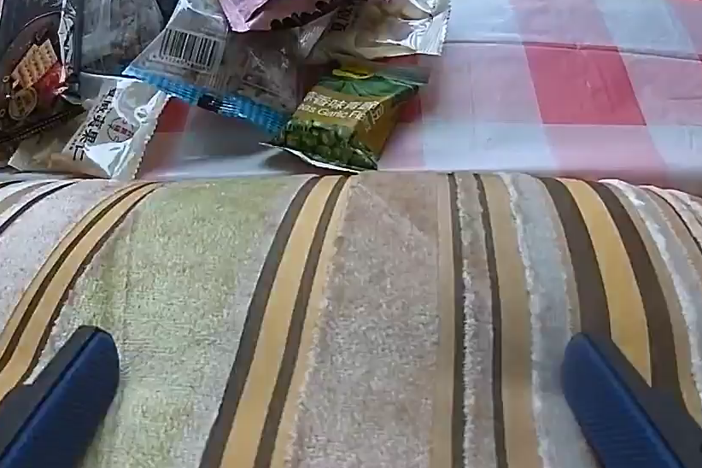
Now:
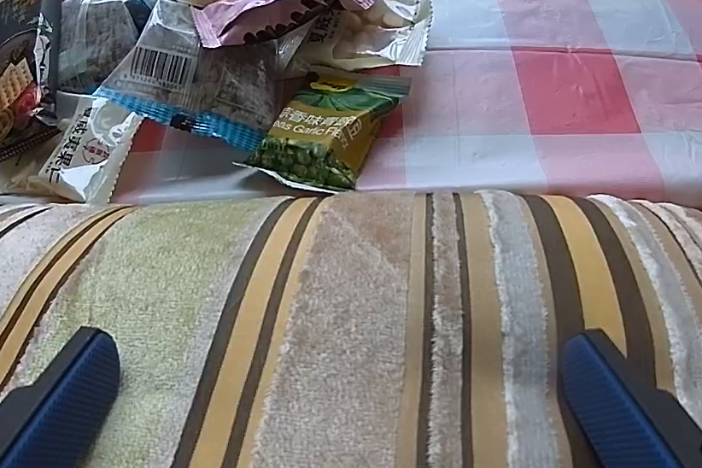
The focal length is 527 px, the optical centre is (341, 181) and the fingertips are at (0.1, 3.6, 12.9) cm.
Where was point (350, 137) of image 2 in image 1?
[373, 120]
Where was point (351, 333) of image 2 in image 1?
[386, 290]
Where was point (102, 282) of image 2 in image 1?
[137, 249]
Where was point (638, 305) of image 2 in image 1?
[651, 273]
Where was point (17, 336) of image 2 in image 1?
[51, 298]
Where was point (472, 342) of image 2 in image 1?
[500, 301]
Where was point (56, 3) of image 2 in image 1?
out of view
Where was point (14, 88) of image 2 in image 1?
[37, 67]
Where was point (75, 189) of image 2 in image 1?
[100, 165]
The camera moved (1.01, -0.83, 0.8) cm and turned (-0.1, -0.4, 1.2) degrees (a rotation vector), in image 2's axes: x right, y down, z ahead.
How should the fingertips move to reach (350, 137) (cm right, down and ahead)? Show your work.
Same point in image 1: (373, 120)
Lens distortion: small
With the camera's turn undone = (373, 120) rotated by (0.1, 0.4, -1.2) degrees = (375, 118)
Parallax in x = 375 - 350 = 25 px
Pixels from centre = 375 - 341 = 34 px
Depth = (focal length * move right - pixels from centre * move ahead) / parallax = (527 * 1.01 - 34 * 0.8) / 25 = (532.27 - 27.2) / 25 = 505.07 / 25 = 20.2 cm
Right of the camera = (x - centre x) * depth / focal length = (350 - 341) * 20.2 / 527 = 0.3 cm
Down from the camera = (y - centre y) * depth / focal length = (137 - 181) * 20.2 / 527 = -1.7 cm
From the fingertips = (right, down, depth) - fingertips = (0.3, -1.7, 20.2) - (0.1, 3.6, 12.9) = (0.2, -5.3, 7.3) cm
Between the fingers? no
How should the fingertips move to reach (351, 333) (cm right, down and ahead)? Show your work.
Same point in image 1: (386, 290)
Lens distortion: small
With the camera's turn undone = (386, 290) rotated by (0.1, 0.4, -1.2) degrees = (392, 288)
Parallax in y = 288 - 333 = -45 px
Pixels from centre = 288 - 181 = 107 px
Depth = (focal length * move down - pixels from centre * move ahead) / parallax = (527 * (-0.83) - 107 * 0.8) / (-45) = (-437.41 - 85.6) / (-45) = -523.01 / (-45) = 11.6 cm
Right of the camera: about 0.2 cm
Down from the camera: about 3.5 cm
From the fingertips = (right, down, depth) - fingertips = (0.2, 3.5, 11.6) - (0.1, 3.6, 12.9) = (0.1, -0.1, -1.3) cm
Between the fingers? yes
